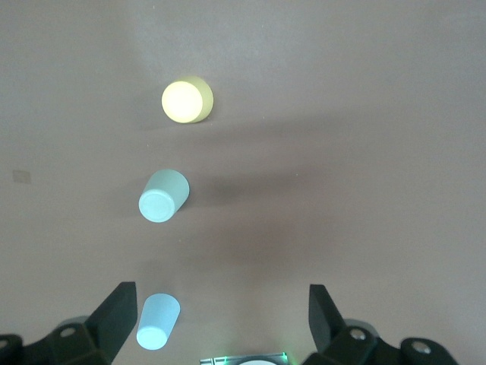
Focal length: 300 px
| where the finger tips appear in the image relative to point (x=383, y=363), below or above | Above |
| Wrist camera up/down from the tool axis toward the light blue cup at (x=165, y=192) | Up |
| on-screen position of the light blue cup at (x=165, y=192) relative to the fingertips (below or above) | Above |
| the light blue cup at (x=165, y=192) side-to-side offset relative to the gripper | Left by 4.2 in |
